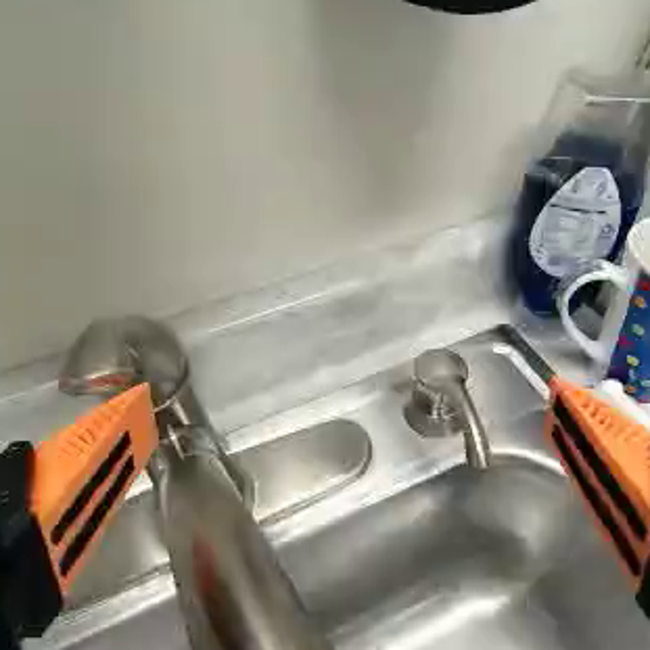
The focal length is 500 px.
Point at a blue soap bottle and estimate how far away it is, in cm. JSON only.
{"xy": [598, 141], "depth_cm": 36.0}
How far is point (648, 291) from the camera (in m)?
0.351
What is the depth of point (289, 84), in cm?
31.1
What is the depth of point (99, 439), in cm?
14.4
